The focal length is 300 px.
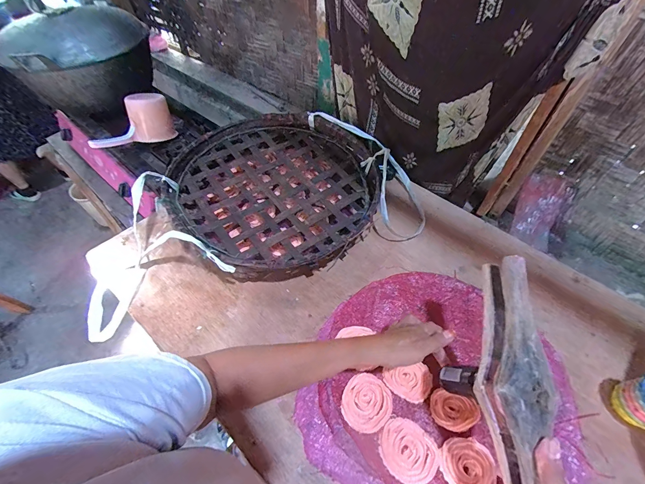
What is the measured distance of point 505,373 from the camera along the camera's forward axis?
31.5 cm

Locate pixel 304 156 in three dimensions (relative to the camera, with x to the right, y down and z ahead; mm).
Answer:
(-45, -211, 748)

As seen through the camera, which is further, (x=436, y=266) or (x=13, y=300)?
(x=13, y=300)

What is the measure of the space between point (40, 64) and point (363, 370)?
4.550ft

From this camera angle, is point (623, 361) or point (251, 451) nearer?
point (251, 451)

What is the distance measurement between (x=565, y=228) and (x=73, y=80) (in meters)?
1.678

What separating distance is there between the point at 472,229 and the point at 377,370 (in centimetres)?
37.7

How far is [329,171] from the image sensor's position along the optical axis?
2.353 ft

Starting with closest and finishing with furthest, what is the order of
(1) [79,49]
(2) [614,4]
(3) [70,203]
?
(2) [614,4] → (1) [79,49] → (3) [70,203]

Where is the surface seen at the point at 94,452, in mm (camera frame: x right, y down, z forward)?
(-141, 130, 187)

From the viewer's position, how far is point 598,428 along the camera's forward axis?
17.40 inches

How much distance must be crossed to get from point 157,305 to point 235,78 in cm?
105.3

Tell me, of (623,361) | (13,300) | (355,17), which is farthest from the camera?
(13,300)

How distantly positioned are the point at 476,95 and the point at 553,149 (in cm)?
25.1

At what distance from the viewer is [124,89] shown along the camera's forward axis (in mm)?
1155

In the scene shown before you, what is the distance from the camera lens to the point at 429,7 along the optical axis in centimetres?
51.1

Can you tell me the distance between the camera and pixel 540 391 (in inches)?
12.10

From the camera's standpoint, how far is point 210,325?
0.542 m

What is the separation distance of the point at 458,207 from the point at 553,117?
0.236m

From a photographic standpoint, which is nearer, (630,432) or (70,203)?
(630,432)

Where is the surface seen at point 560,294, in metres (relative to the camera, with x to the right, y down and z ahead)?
(0.444, 0.098, 0.564)

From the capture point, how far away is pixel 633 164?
22.58 inches

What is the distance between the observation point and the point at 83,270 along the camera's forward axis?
166.4cm
